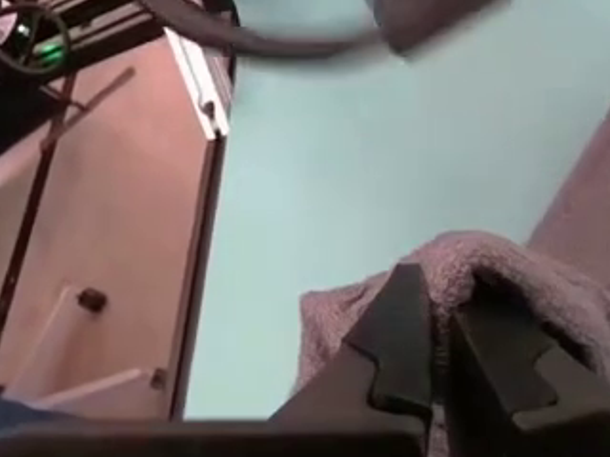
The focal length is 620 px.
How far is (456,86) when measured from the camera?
30.0 centimetres

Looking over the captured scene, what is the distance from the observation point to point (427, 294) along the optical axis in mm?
90

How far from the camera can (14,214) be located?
2058 mm

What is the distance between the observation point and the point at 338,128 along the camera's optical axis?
1.093ft

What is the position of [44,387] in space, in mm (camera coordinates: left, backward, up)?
(636, -1606, -390)

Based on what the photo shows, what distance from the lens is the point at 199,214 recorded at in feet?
1.208

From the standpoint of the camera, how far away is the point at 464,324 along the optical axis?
3.12 inches

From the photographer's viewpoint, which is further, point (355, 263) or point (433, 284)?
point (355, 263)

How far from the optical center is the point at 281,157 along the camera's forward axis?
349 mm

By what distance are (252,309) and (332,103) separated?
120mm

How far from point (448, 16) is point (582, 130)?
146 millimetres

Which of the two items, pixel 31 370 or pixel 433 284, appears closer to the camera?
pixel 433 284

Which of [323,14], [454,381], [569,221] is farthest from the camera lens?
[323,14]

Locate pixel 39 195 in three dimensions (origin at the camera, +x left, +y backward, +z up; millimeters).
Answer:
(833, -2023, 109)

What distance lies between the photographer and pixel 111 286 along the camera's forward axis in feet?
5.387

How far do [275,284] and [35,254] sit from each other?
1763 mm

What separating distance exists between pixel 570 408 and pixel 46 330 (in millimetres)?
1729
